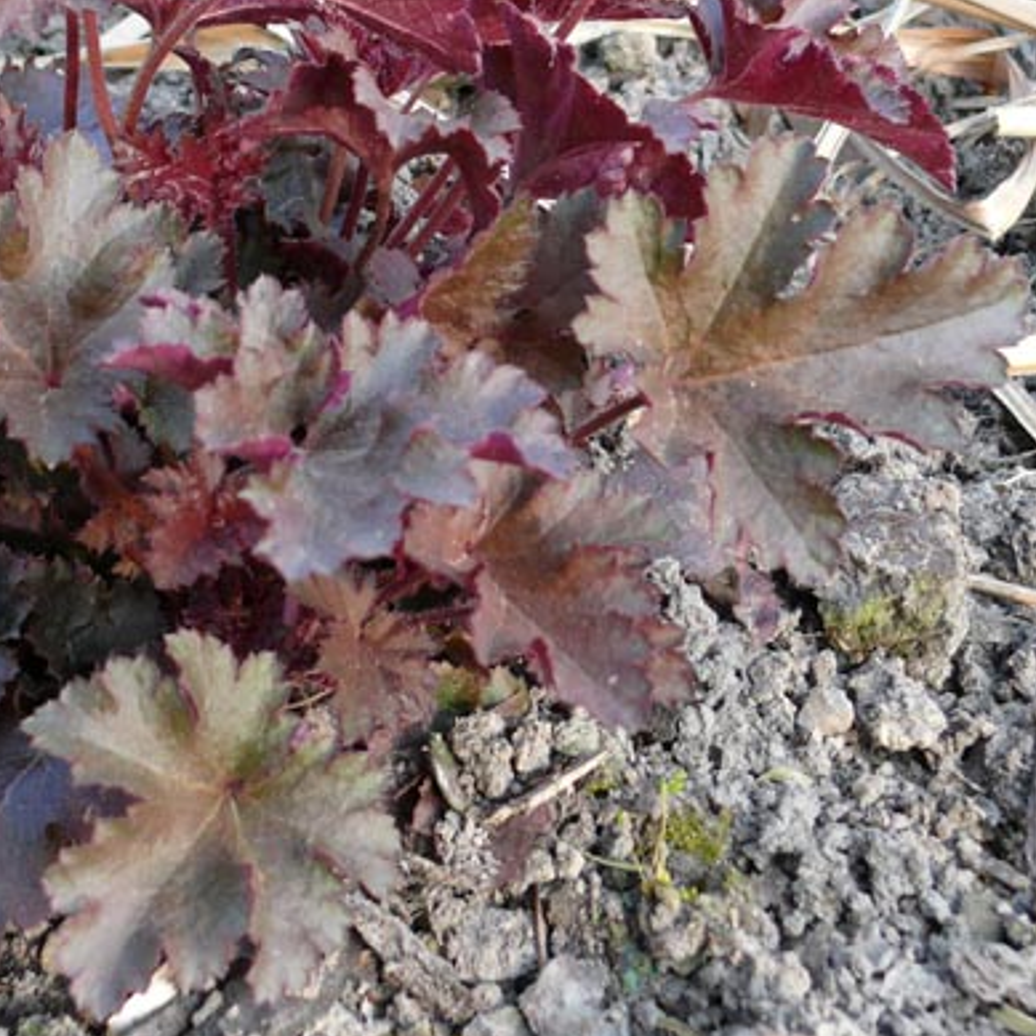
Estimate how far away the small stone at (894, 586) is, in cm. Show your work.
Opposite edges: (915, 468), (916, 673)
True size ~ 5.0 cm
Size in pixels = sqrt((916 - 915)**2 + (673 - 468)**2) = 205 px
Focal length ~ 2210 px
Depth = focal length * true size / size in pixels = 2210 * 5.0 / 205 = 53.9 cm
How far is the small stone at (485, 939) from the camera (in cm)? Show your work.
Opposite edges: (443, 944), (538, 944)
True size ~ 2.0 cm
Size in pixels = 538 - 443 = 95 px
Depth = focal length * true size / size in pixels = 2210 * 2.0 / 95 = 46.5 cm
